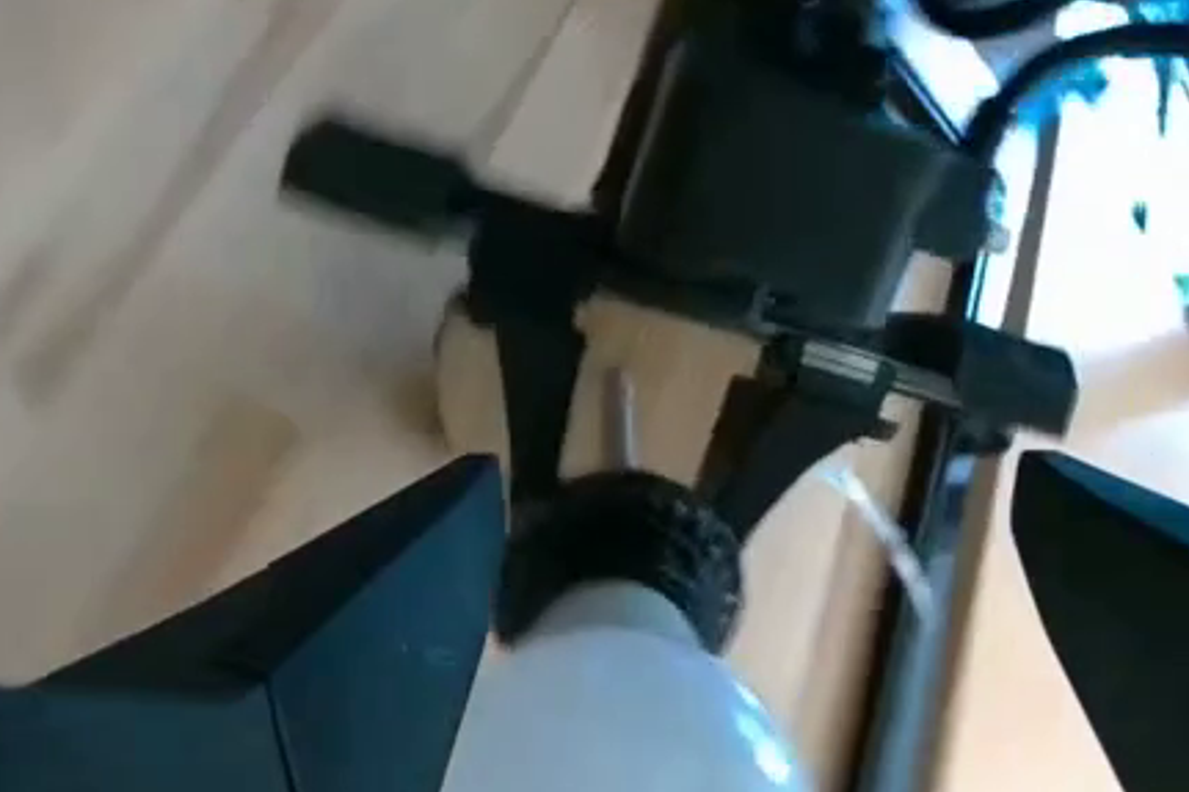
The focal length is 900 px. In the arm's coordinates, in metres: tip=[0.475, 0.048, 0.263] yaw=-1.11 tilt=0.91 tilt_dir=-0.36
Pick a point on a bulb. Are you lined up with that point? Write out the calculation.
Bulb: pixel (619, 735)
Spot straight below the gripper: (169, 511)
Offset right in the image ~ 0.000 m
Offset up in the image ~ -0.032 m
Image right, in the arm's axes = (cos(yaw), sin(yaw)) = (cos(-1.11), sin(-1.11)) = (0.445, -0.896)
Image up, in the arm's axes = (-sin(yaw), cos(yaw)) = (0.896, 0.445)
Move = offset right * image right + offset up * image up = 0.000 * (0.445, -0.896) + (-0.032) * (0.896, 0.445) = (-0.029, -0.014) m
Goal = tip + move = (0.475, 0.048) + (-0.029, -0.014) = (0.446, 0.034) m
Length of the move = sqrt((-0.029)**2 + (-0.014)**2) = 0.032 m
Lined up (within 0.02 m)? 0.032 >= 0.02, so no
